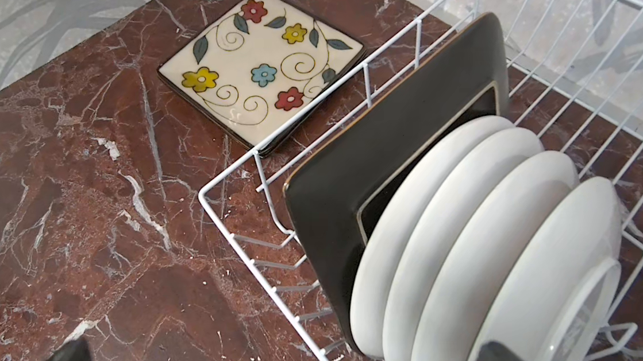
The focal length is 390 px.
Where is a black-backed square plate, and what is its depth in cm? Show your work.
Location: (396, 123)
Endpoints: (317, 275), (476, 19)
Size in the image = √((476 - 317)² + (275 - 19)²) = 301 px
Physical size ≈ 19.3 cm
Depth = focal length × physical size / size in the image = 390 × 19.3 / 301 = 25.0 cm
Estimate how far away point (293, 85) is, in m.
0.51
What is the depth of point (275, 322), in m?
0.38
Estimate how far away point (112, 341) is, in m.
0.39
